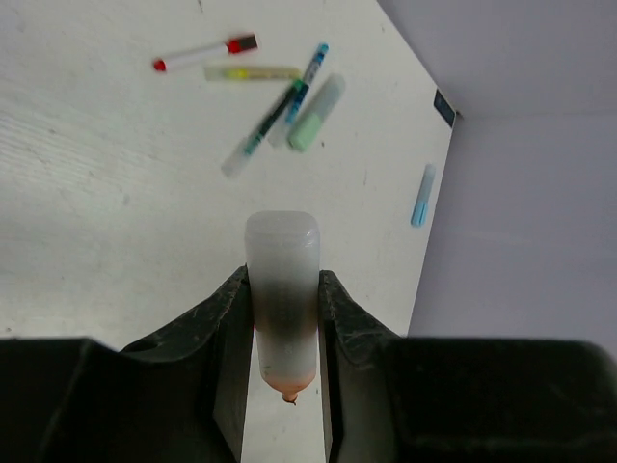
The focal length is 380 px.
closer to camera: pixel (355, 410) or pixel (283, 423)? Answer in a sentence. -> When pixel (355, 410) and pixel (283, 423) are compared by distance to the camera, the closer is pixel (355, 410).
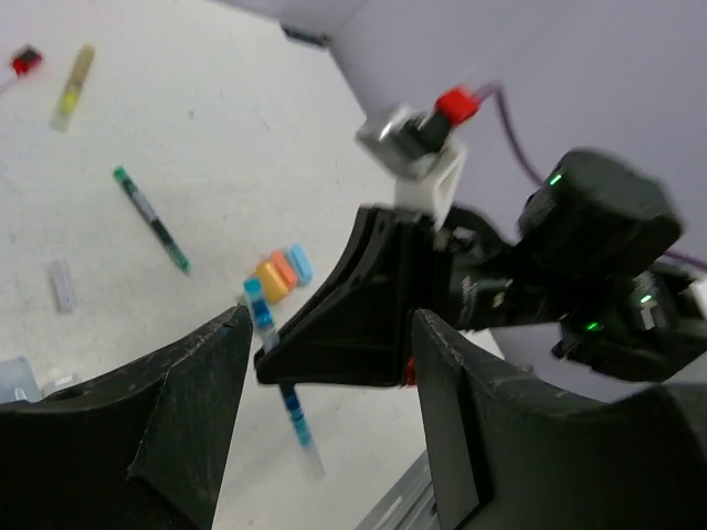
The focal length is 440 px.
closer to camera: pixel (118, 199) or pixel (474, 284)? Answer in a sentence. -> When pixel (118, 199) and pixel (474, 284) are compared by distance to the camera, the closer is pixel (474, 284).
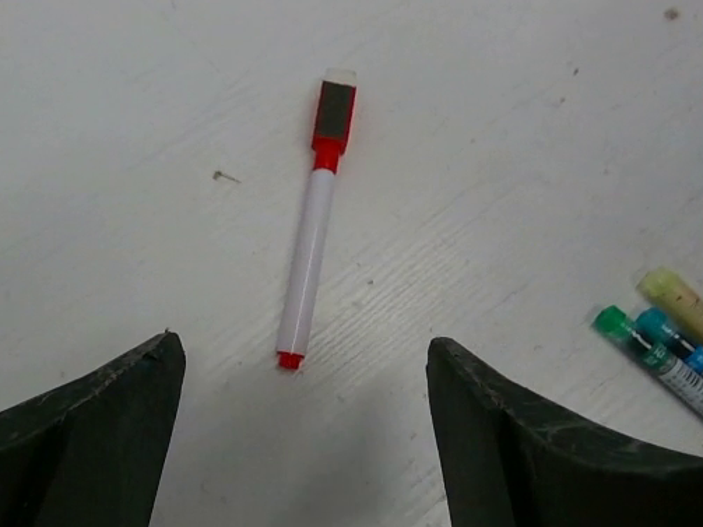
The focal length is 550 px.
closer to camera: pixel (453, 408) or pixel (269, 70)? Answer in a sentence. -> When pixel (453, 408) and pixel (269, 70) are compared by distance to the camera, the closer is pixel (453, 408).
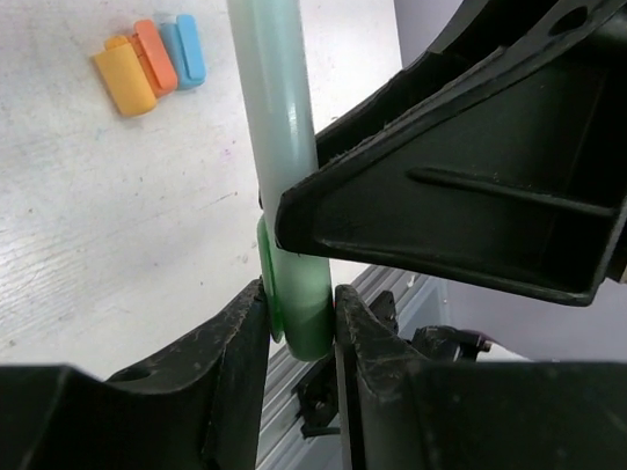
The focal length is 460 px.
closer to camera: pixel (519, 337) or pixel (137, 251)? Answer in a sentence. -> When pixel (519, 337) and pixel (137, 251) are compared by distance to the camera, the closer is pixel (137, 251).
